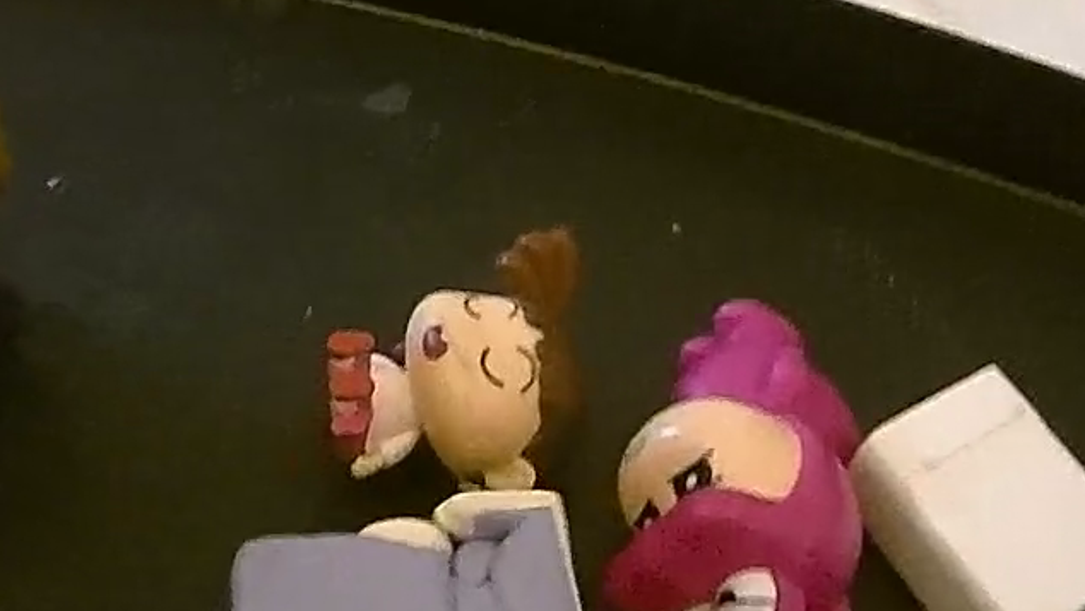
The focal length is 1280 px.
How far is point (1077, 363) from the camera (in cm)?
23.9
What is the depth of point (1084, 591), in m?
0.185
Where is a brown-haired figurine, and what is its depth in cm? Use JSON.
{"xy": [468, 372], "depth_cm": 19.7}
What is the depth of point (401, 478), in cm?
21.6
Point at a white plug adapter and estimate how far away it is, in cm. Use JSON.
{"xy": [996, 516], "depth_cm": 19.4}
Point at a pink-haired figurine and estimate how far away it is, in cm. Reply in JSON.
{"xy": [731, 516], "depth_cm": 17.7}
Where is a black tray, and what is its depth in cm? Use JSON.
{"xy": [723, 47], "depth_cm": 27.7}
